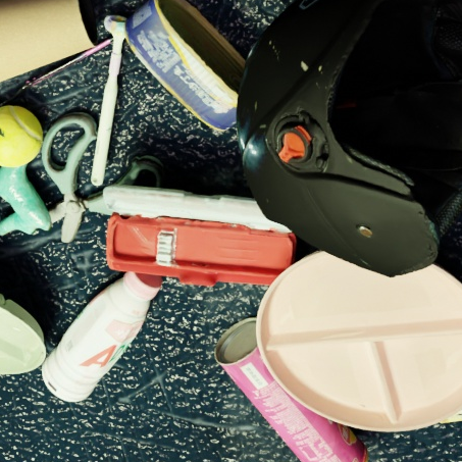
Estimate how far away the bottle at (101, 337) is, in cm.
107.9
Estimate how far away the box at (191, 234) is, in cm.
97.3
